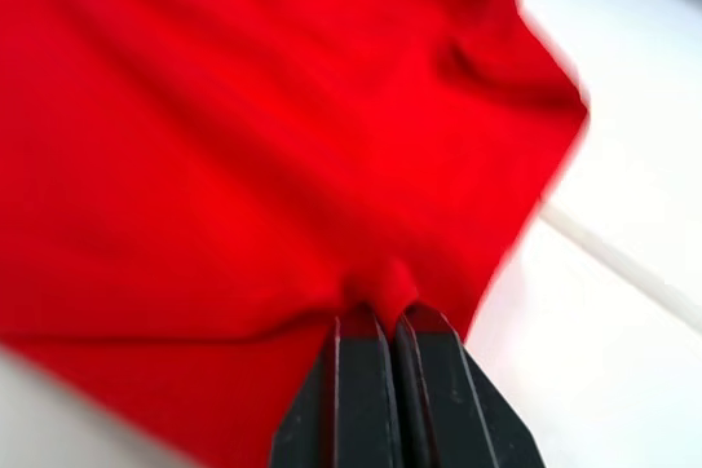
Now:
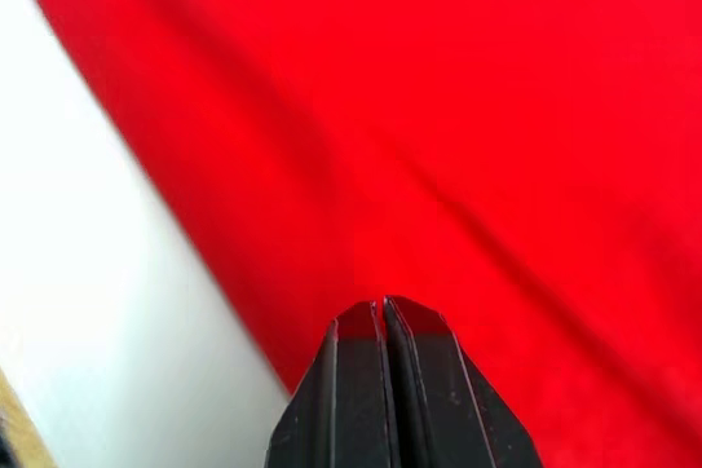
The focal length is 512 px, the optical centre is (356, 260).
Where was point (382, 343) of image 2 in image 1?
on the gripper
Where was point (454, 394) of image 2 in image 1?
on the gripper
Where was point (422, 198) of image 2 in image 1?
out of view
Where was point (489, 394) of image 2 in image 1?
on the gripper
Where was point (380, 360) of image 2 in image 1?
on the gripper
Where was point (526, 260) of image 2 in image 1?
out of view
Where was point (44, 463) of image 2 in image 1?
out of view
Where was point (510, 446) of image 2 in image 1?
on the gripper
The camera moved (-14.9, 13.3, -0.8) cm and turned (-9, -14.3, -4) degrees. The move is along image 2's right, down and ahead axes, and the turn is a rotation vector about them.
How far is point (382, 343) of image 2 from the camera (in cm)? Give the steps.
In image 1: it moves with the camera, so can't triangulate
Estimated depth: about 7.4 cm
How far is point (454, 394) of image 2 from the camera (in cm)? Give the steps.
In image 1: it moves with the camera, so can't triangulate
Estimated depth: about 6.5 cm
